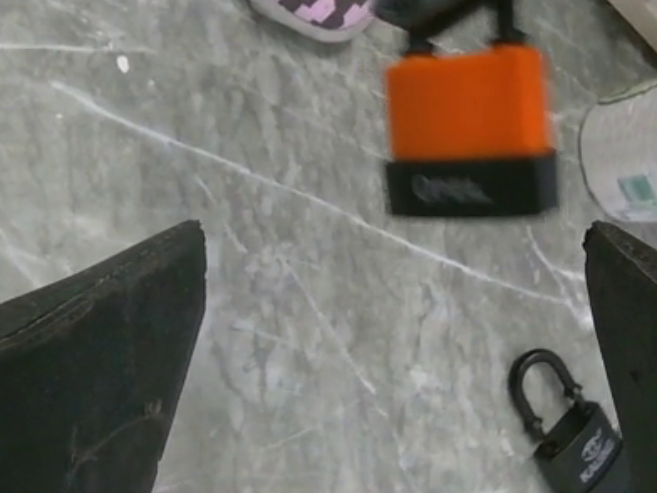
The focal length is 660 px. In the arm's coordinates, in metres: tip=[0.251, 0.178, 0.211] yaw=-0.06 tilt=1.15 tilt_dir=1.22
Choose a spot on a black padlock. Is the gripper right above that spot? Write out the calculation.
Black padlock: at (582, 463)
Going straight down, the gripper lands at: (189, 263)
Offset right in the picture ≈ 0.232 m
Offset up in the picture ≈ -0.117 m
Picture right, in the arm's axes = (cos(yaw), sin(yaw)) = (cos(-0.06), sin(-0.06)) = (0.998, -0.060)
Picture up, in the arm's axes = (-sin(yaw), cos(yaw)) = (0.060, 0.998)
Move = offset right × picture right + offset up × picture up = 0.232 × (0.998, -0.060) + (-0.117) × (0.060, 0.998) = (0.225, -0.131) m
New position = tip + move = (0.251, 0.178) + (0.225, -0.131) = (0.476, 0.047) m
Length of the move = √(0.225² + (-0.131)²) = 0.260 m
Lined up (within 0.02 m)? 0.260 ≥ 0.02, so no
